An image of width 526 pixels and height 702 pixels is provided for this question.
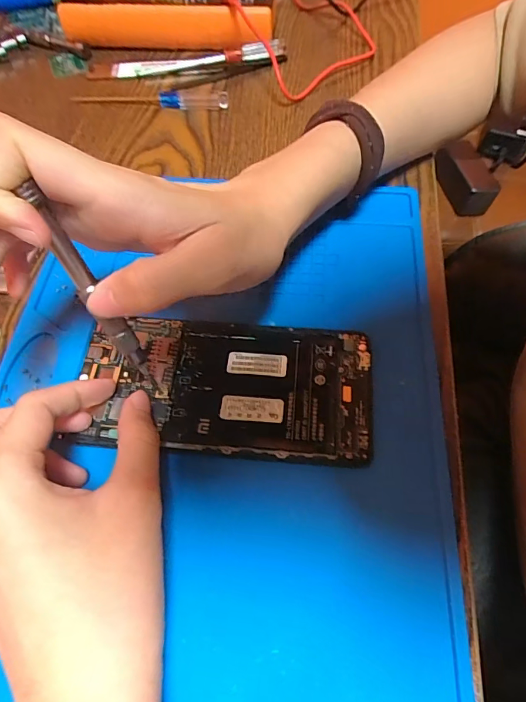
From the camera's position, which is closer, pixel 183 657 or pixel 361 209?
pixel 183 657

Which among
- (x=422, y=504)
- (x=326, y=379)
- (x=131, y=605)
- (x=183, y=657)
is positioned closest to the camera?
(x=131, y=605)

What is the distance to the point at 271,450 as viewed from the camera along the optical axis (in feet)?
0.646

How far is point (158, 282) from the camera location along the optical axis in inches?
6.02

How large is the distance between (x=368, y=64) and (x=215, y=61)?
0.131 m

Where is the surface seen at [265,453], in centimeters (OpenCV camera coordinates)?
(0.1, 4.8, 19.6)

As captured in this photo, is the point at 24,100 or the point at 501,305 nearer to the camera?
the point at 24,100

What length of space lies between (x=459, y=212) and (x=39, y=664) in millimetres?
765

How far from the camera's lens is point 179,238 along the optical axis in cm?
16.2

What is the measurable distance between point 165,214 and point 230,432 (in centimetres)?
10.1

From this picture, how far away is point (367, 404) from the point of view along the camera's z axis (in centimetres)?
20.8

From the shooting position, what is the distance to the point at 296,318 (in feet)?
0.784

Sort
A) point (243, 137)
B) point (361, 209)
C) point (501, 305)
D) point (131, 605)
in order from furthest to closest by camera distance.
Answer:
point (501, 305), point (243, 137), point (361, 209), point (131, 605)

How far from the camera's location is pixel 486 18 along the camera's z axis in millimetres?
302

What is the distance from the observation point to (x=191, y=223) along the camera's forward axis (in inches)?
6.35

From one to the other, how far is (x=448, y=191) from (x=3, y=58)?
58.3cm

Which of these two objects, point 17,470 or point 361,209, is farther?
point 361,209

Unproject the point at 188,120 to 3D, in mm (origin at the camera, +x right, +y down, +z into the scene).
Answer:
(-57, -177, 342)

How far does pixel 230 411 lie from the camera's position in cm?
20.9

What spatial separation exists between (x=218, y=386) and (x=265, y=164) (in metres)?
0.116

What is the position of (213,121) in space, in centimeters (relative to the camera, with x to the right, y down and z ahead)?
(-3.8, -17.6, 34.2)

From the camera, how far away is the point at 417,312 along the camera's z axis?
0.791ft

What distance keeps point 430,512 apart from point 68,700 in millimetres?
149
